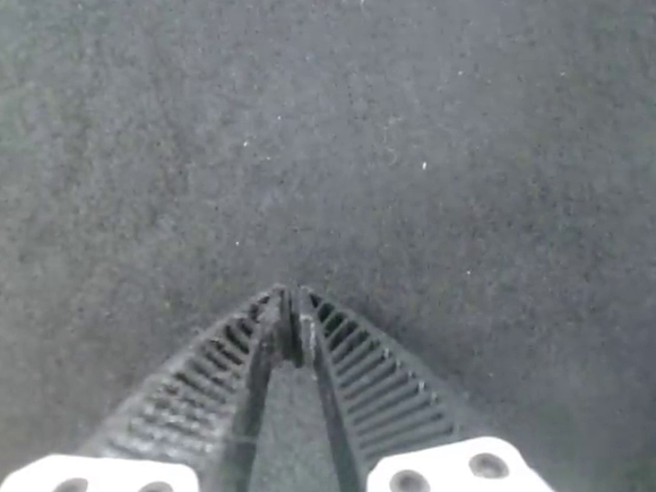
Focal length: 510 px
The camera's distance to the spot at (215, 215) comes out to 140mm.
Measured in 3D, the distance from the spot at (41, 318) to the spot at (110, 130) is 54mm.
A string stretched from the spot at (16, 363) to the spot at (180, 246) would measure 55mm.
Seen from the camera, the spot at (110, 130) lies at a depth of 141mm.
The distance between the lens and the spot at (180, 246) is 140mm.
Looking through the camera, the spot at (16, 363) is about 142mm away.
The scene depth at the spot at (193, 162) is 140mm.
